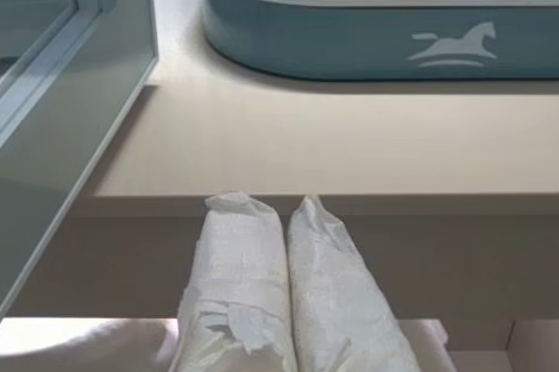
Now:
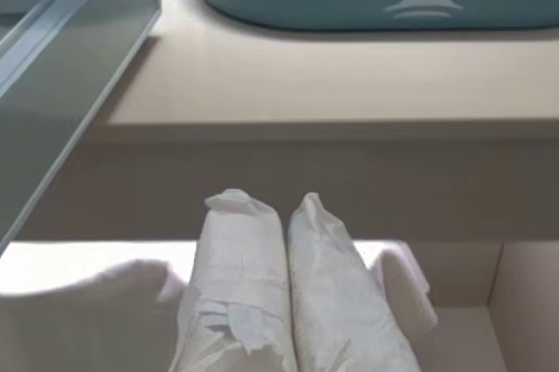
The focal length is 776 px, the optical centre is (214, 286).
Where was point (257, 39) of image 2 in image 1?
[266, 90]
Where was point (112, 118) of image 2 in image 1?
[102, 189]
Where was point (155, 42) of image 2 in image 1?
[152, 91]
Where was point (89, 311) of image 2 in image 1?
out of view
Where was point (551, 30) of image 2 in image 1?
out of view
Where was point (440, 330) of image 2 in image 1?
out of view
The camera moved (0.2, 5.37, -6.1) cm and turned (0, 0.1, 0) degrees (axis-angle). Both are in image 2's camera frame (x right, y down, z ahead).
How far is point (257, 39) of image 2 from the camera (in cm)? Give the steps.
In image 1: (266, 90)
Lens distortion: small
Without the rotation = (266, 90) rotated by (0, -0.1, 0) degrees = (265, 90)
Parallax in y = 90 - 39 = 51 px
Pixels from centre = 90 - 286 = -196 px
Depth = (focal length × move down - pixels from centre × move ahead) / parallax = (776 × 5.37 - (-196) × (-6.1)) / 51 = (4167.12 - 1195.6) / 51 = 2971.52 / 51 = 58.3 cm
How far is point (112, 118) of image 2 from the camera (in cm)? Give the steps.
In image 1: (102, 189)
Lens distortion: small
Without the rotation = (102, 189) rotated by (0, -0.1, 0) degrees = (101, 189)
Parallax in y = 189 - 118 = 71 px
Pixels from centre = 189 - 286 = -97 px
Depth = (focal length × move down - pixels from centre × move ahead) / parallax = (776 × 5.37 - (-97) × (-6.1)) / 71 = (4167.12 - 591.7) / 71 = 3575.42 / 71 = 50.4 cm
